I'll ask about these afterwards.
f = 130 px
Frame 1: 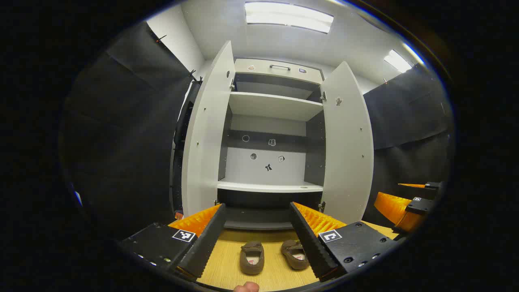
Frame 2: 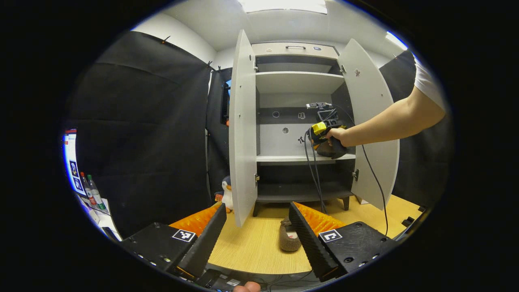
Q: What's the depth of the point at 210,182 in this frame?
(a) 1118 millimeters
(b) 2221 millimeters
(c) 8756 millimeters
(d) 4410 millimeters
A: (a) 1118 millimeters
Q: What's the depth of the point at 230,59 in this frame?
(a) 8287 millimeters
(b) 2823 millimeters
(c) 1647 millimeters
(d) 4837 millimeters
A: (c) 1647 millimeters
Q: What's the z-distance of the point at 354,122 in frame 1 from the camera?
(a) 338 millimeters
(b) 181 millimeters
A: (a) 338 millimeters
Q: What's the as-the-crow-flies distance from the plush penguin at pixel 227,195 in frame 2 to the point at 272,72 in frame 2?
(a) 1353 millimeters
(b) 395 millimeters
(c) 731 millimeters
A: (c) 731 millimeters
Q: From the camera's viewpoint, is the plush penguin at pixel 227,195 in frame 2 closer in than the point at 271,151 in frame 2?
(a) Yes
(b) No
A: (a) Yes
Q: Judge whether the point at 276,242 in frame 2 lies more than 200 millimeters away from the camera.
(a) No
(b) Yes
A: (b) Yes
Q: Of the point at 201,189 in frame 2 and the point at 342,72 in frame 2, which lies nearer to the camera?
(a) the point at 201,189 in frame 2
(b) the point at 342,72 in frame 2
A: (b) the point at 342,72 in frame 2
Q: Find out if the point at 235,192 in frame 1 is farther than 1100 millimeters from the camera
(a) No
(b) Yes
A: (a) No
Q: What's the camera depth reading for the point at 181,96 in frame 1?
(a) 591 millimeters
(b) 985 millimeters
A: (b) 985 millimeters
